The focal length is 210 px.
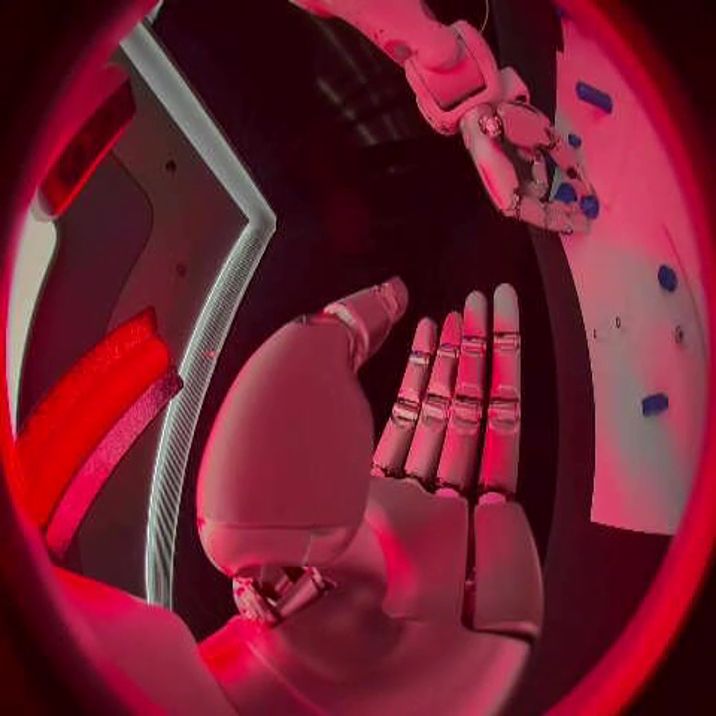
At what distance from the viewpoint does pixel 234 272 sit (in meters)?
1.307

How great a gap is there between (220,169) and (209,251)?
48.7 centimetres

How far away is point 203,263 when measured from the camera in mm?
1097

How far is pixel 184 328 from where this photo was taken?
1053 mm

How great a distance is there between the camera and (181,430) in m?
1.060

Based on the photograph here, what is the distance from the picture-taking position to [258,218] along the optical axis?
4.509 feet

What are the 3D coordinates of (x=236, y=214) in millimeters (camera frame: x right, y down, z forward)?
(-946, -879, 1228)

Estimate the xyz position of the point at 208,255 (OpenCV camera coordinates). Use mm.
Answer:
(-1068, -574, 1116)

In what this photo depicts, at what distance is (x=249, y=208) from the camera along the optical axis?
1285 mm

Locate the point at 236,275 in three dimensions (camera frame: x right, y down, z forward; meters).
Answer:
(-0.938, -0.502, 1.320)

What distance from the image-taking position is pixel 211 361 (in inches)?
48.58

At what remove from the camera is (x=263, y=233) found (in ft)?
4.727

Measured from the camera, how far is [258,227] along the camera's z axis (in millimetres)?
1402

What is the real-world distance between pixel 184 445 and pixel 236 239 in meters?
1.287

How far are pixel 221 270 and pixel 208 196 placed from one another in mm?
454

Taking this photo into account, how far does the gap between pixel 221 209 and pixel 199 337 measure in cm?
75.8
